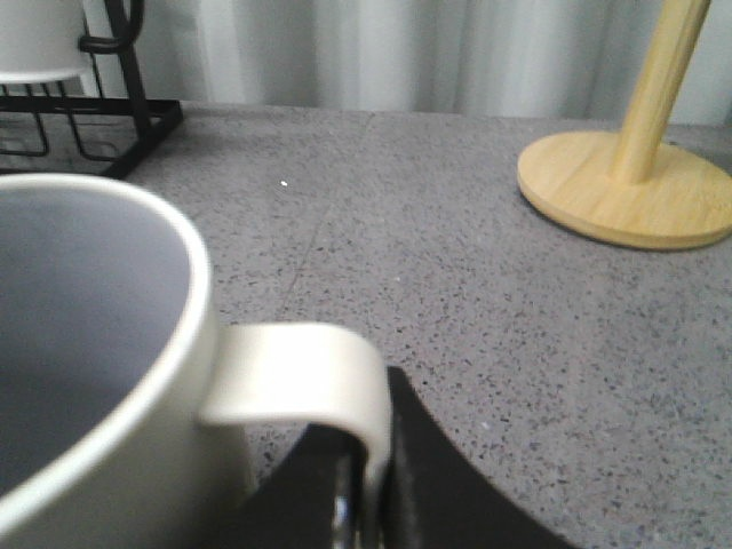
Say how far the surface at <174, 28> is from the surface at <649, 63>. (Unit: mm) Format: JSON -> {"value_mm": 368}
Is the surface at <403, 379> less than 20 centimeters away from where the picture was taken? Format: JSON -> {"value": true}
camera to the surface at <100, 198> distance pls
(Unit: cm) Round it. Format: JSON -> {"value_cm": 10}
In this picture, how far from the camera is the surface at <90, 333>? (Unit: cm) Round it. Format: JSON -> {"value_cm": 12}
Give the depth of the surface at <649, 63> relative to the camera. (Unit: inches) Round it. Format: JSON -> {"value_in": 12}
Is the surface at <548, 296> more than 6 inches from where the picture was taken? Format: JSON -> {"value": true}
